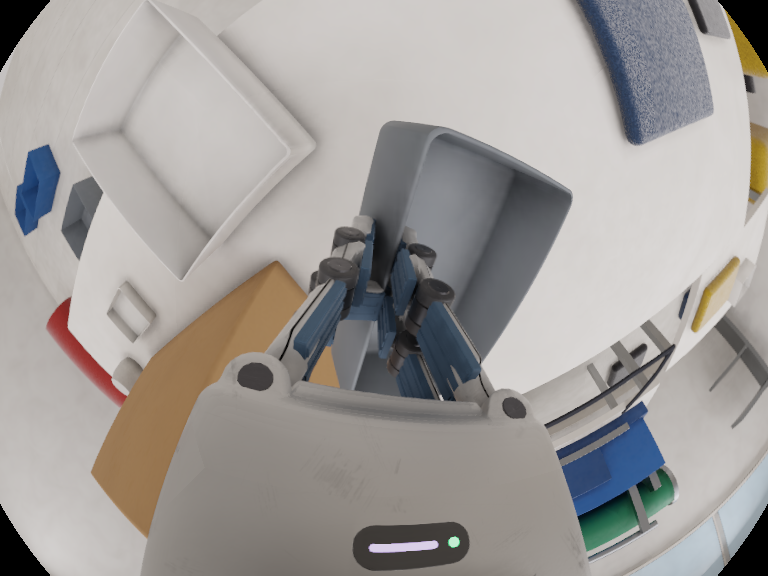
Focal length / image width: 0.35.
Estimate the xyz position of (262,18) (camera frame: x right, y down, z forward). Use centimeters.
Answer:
(-19.4, -43.0, 23.2)

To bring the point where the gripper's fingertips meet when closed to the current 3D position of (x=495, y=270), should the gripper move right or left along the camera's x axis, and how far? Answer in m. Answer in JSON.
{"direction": "right", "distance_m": 0.106}

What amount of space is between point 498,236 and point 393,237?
0.14 meters

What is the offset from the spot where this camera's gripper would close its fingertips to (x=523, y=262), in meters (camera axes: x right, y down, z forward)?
(0.119, -0.011, 0.047)

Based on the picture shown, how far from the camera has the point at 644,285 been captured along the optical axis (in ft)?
1.77

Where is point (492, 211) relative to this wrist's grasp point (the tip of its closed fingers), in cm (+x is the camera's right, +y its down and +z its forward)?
(10.2, -5.9, 7.0)

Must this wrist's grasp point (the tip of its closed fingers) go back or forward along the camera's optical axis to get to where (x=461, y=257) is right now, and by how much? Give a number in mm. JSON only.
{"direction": "forward", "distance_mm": 91}

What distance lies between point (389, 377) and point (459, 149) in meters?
0.21

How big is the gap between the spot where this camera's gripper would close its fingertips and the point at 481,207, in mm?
125

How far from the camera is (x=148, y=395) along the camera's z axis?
340 millimetres

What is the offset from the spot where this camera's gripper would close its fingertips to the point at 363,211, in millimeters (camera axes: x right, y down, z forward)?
(-9, -42, 23)

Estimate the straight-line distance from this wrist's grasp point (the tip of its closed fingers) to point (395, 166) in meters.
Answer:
0.06

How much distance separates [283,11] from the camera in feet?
0.76

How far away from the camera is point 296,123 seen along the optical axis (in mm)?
329

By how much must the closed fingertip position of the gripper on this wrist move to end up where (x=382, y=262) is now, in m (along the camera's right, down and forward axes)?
(0.004, -0.004, -0.008)

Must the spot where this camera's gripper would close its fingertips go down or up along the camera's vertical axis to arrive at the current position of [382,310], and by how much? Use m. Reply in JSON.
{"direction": "down", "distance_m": 0.021}

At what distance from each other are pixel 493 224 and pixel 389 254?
14.1 centimetres

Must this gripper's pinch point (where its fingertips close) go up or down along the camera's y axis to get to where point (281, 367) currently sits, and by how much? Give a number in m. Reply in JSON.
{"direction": "down", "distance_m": 0.027}

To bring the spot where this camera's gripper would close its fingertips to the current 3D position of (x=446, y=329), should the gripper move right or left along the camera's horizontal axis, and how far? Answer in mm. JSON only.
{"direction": "right", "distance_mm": 25}

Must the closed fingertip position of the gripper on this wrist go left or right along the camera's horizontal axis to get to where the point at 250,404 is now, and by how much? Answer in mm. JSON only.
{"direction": "left", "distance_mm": 20}
